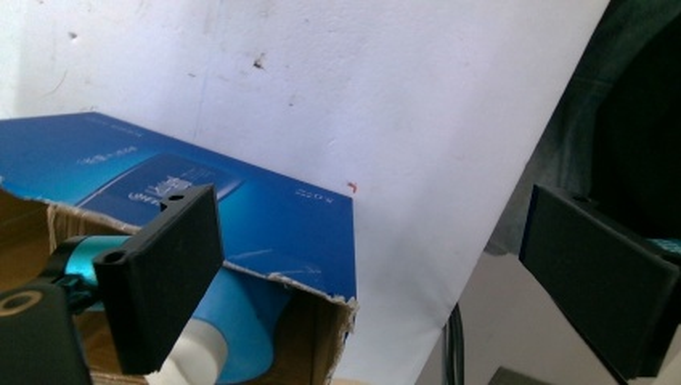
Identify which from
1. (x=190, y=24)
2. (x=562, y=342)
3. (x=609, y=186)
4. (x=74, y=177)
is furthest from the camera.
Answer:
(x=562, y=342)

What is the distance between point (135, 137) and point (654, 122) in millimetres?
456

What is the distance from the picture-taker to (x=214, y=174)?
0.26 metres

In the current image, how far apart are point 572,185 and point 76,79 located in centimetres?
51.0

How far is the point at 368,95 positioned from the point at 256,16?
4.42 inches

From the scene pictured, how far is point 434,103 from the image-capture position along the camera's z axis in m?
0.30

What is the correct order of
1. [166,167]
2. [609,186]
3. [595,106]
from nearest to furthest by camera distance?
[166,167] → [609,186] → [595,106]

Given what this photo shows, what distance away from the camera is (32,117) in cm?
23.9

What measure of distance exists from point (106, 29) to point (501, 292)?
111.0 cm

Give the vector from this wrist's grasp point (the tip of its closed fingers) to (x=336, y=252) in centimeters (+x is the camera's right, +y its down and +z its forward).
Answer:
(-1.2, 3.0, 10.4)

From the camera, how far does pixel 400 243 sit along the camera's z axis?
0.34 m

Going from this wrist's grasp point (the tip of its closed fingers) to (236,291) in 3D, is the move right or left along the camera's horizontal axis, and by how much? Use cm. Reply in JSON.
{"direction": "left", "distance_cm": 6.4}

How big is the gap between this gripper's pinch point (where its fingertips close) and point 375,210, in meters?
0.22

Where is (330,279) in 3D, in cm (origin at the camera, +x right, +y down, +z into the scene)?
(-0.6, 4.6, 18.5)

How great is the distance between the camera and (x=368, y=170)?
1.057 ft

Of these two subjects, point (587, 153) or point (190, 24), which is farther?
point (587, 153)

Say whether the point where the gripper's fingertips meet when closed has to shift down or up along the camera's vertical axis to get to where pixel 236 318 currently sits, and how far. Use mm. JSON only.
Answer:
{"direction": "down", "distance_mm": 58}

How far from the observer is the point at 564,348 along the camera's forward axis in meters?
1.12

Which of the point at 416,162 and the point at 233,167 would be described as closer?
the point at 233,167

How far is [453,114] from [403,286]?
0.579ft

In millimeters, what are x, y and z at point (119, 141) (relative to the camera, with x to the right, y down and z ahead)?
(-161, -37, 252)

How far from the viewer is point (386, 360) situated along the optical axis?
15.23 inches

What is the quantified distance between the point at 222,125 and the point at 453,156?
0.690 ft

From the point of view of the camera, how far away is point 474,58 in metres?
0.29

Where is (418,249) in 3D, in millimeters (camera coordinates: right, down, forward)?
(77, 56, 346)

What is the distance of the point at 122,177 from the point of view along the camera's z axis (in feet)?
0.66

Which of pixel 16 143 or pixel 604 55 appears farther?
pixel 604 55
